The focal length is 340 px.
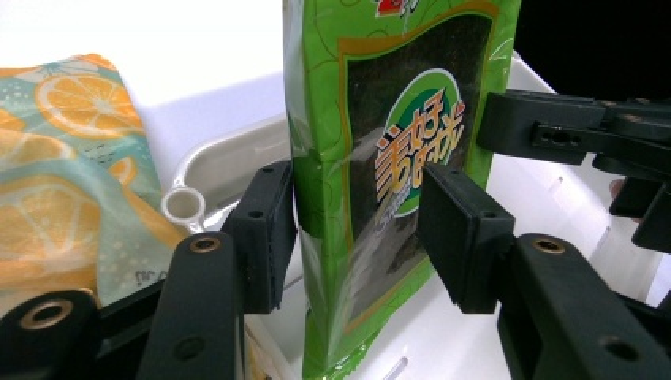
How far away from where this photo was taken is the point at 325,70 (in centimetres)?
7.2

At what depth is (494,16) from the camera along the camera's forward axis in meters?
0.112

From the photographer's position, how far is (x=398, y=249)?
4.76 inches

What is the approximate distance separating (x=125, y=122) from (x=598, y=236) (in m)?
0.347

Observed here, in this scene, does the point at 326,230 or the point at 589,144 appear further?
the point at 589,144

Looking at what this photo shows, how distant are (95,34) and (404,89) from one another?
213 mm

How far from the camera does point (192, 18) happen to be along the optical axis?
0.806 ft

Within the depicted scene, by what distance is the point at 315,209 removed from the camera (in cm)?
8.7

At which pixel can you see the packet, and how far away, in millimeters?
[380, 159], 96 millimeters

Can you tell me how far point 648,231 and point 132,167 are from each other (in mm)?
211

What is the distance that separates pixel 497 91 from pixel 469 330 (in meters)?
0.136

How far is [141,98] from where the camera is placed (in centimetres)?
19.8

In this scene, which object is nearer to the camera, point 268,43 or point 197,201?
point 197,201

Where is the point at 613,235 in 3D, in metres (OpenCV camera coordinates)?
(0.231, 0.037, 0.284)

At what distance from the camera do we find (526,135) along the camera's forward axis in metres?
0.133

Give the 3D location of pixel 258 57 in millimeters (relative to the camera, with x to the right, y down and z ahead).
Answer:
(-56, -97, 250)

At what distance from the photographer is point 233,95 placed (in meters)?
0.224

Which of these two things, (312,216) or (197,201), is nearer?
(312,216)
